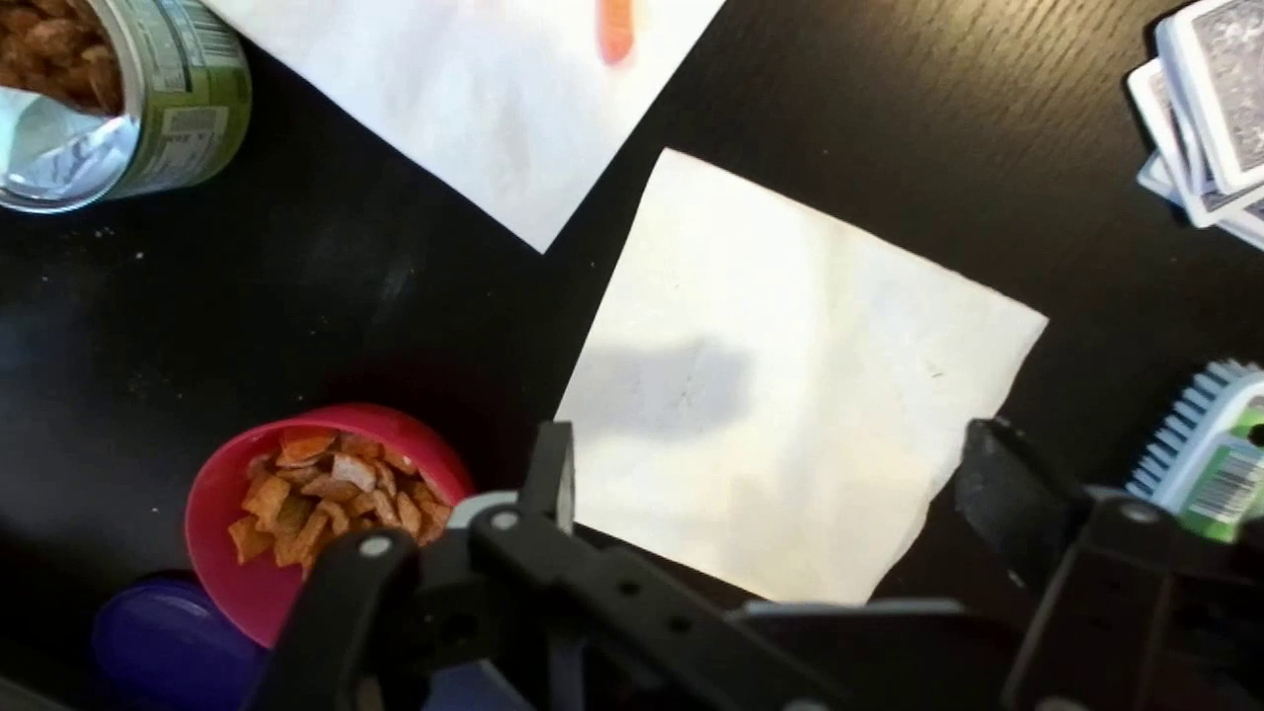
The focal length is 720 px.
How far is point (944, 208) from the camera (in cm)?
27.4
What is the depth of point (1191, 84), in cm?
24.4
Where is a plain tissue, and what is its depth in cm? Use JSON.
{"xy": [800, 385], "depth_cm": 30.4}
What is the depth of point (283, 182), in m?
0.291
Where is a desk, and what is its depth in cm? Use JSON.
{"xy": [909, 127], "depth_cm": 26.5}
